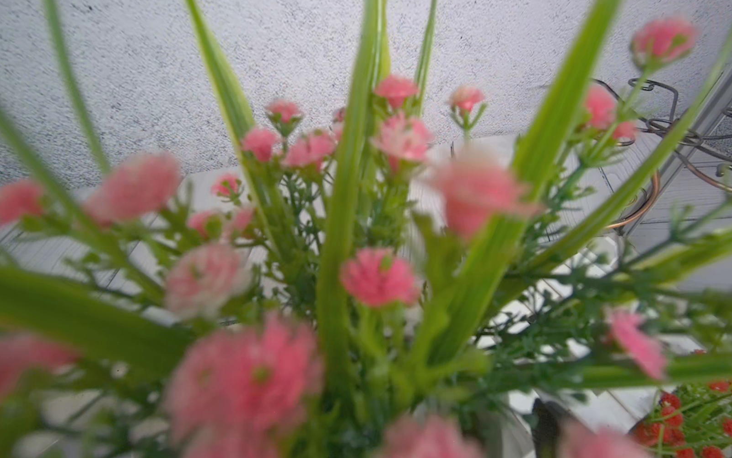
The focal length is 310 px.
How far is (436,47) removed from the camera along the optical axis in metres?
0.353

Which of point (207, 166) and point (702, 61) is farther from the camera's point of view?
point (702, 61)

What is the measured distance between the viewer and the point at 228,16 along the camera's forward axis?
0.898 ft

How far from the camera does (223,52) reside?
288 mm

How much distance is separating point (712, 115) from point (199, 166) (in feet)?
2.663

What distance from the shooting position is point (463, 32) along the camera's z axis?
350mm

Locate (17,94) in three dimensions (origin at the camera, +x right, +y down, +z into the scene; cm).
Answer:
(-29.1, -10.6, 26.7)

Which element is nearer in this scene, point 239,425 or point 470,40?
point 239,425

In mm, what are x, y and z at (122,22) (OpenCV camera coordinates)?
(-193, -153, 252)

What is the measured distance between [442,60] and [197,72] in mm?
262

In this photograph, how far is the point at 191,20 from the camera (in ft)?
0.850

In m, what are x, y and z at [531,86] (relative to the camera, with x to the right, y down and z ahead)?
(0.231, -0.184, 0.422)

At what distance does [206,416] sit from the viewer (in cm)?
6.5

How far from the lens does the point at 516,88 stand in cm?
41.7

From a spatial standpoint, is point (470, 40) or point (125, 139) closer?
point (125, 139)

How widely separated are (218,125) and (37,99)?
5.44 inches

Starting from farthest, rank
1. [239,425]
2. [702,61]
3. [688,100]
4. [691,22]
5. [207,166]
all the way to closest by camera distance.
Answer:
[688,100], [702,61], [691,22], [207,166], [239,425]

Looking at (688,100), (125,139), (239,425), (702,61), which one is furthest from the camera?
(688,100)

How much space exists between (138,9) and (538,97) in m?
0.466

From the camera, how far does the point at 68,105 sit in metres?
0.279

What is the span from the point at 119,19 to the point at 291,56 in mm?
134

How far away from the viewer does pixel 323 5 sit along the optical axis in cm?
29.2

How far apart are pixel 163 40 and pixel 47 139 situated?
14.5 cm
